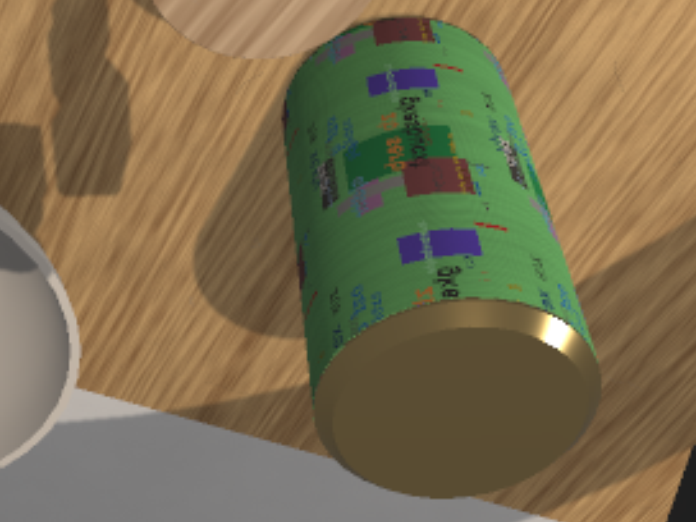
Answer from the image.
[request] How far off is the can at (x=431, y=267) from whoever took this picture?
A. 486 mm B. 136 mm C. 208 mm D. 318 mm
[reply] D. 318 mm
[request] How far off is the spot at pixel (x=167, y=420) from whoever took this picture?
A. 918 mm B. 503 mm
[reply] B. 503 mm
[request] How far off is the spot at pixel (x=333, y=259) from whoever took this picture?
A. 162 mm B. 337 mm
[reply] B. 337 mm
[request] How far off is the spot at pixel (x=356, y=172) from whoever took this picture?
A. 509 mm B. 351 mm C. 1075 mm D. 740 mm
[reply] B. 351 mm
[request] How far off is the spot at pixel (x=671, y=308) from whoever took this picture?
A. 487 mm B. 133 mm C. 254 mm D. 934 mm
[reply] A. 487 mm
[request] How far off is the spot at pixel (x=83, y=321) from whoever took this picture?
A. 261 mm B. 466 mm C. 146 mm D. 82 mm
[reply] B. 466 mm
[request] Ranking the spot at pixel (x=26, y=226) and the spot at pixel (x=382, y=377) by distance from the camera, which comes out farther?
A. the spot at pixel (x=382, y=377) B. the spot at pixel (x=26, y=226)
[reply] B. the spot at pixel (x=26, y=226)
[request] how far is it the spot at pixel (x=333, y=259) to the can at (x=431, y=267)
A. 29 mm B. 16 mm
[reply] A. 29 mm
